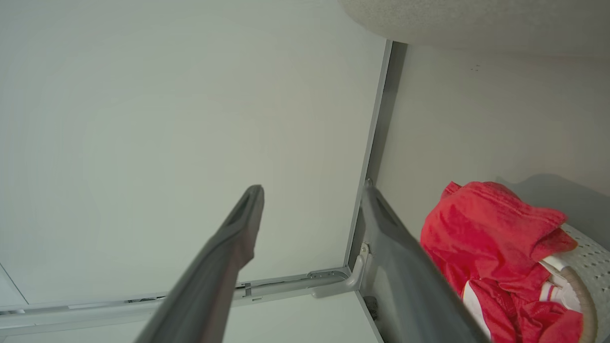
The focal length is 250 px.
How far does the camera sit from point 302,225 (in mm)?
962

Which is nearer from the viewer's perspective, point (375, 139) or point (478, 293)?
point (478, 293)

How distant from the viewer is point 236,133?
752 millimetres

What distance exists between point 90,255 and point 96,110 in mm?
518

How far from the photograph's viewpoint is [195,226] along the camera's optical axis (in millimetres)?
845

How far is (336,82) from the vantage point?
74.2 centimetres

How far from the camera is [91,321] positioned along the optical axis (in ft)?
2.577

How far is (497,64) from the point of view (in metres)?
0.494

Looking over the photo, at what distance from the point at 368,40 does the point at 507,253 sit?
2.034 feet

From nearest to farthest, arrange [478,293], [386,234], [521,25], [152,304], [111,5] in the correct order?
1. [386,234]
2. [521,25]
3. [478,293]
4. [111,5]
5. [152,304]

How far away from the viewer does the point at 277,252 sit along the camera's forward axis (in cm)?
100.3

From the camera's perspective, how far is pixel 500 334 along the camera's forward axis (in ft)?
1.066

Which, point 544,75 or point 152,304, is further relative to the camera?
point 152,304

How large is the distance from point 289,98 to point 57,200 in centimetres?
73.9

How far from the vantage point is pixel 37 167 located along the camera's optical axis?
0.633 metres

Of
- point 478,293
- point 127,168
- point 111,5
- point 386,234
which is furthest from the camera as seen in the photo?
point 127,168

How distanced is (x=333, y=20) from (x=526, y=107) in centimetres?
48.5

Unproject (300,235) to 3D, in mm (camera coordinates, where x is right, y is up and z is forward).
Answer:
(-15, -257, 983)

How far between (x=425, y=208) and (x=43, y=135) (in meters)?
1.034

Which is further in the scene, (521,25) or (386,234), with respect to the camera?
(521,25)

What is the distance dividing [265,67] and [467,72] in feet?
1.614

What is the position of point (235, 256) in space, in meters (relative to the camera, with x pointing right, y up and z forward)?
(-0.023, -0.028, 0.079)

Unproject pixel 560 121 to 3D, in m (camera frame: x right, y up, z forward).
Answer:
(0.412, 0.082, 0.385)
